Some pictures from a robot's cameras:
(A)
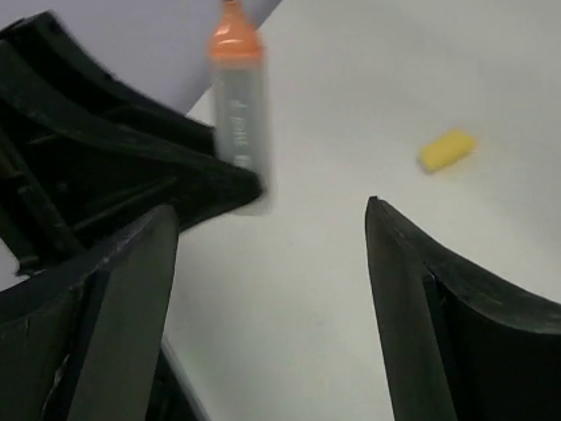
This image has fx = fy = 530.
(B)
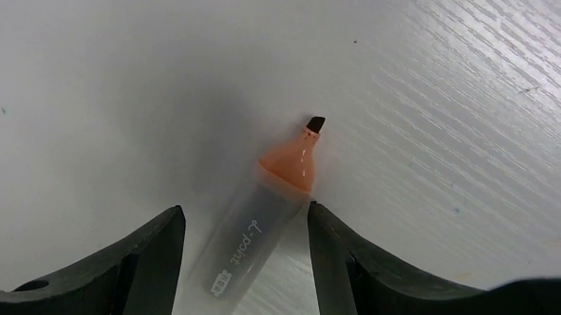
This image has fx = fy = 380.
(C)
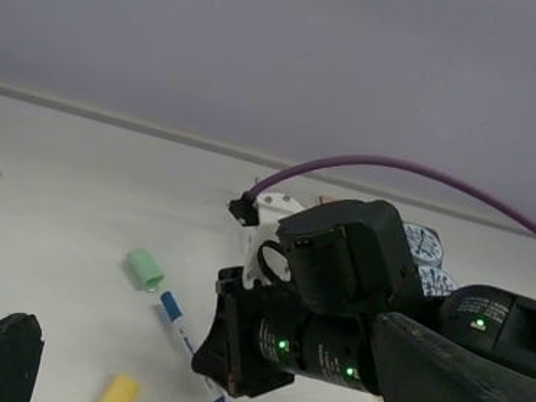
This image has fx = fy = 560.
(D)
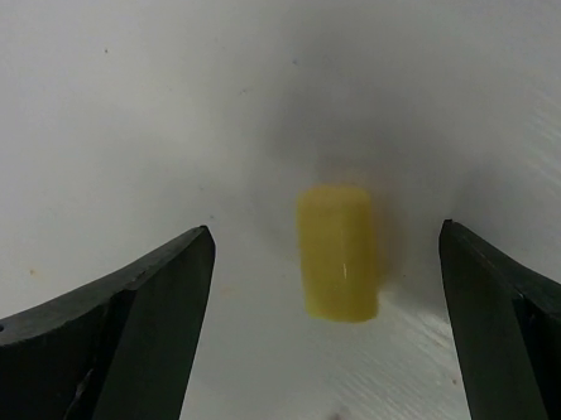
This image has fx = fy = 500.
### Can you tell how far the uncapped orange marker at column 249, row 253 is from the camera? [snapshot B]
Around 0.149 m.

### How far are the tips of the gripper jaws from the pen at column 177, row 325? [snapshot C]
roughly 0.398 m

